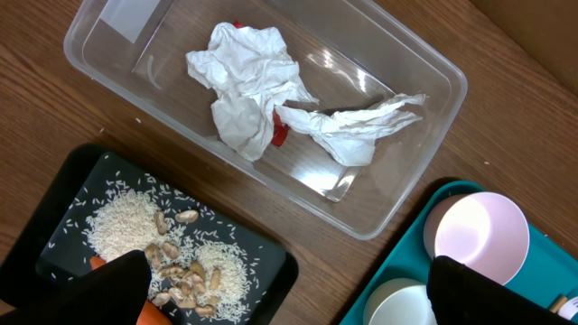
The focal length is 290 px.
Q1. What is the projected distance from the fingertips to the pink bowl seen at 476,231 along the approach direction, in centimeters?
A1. Roughly 23.3 cm.

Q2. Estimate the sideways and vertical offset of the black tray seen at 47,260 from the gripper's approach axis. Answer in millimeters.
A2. To line the gripper up with the black tray seen at 47,260 in its own frame, it should move 276 mm left and 171 mm down.

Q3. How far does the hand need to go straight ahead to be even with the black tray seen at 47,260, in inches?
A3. 6.9 in along the approach axis.

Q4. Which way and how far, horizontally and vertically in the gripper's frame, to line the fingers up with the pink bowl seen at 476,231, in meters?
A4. The sideways and vertical offset from the gripper's axis to the pink bowl seen at 476,231 is 0.243 m right and 0.176 m down.

